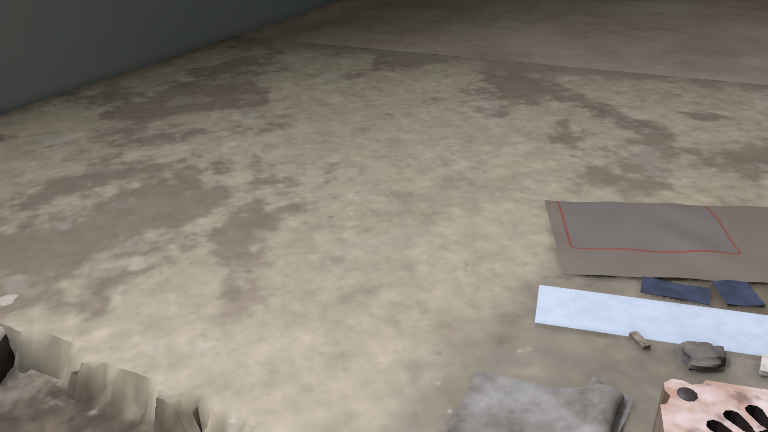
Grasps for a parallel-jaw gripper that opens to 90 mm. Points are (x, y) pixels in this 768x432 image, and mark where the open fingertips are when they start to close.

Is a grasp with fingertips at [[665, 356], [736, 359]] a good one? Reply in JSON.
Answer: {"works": true}

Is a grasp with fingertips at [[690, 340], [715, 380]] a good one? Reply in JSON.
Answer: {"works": true}

